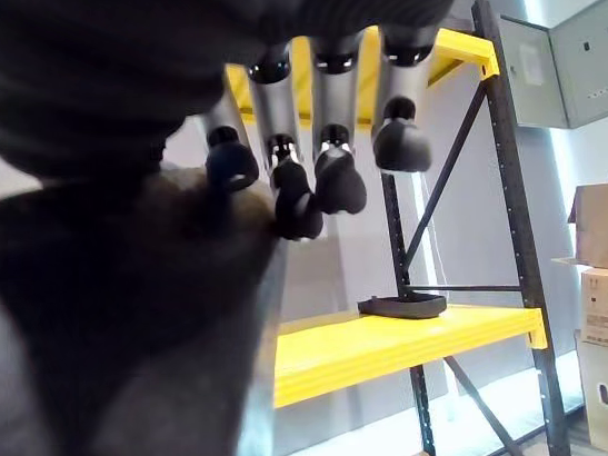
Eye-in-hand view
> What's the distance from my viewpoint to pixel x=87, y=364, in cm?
~5.3 centimetres
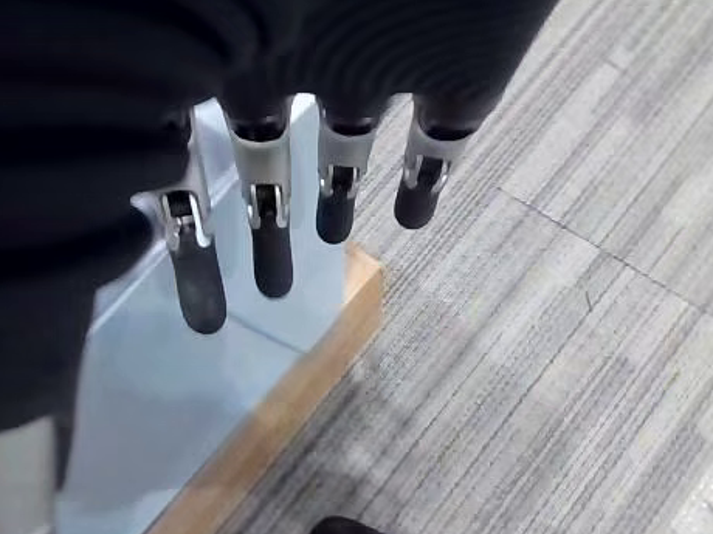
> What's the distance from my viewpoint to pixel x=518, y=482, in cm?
~54.7 centimetres
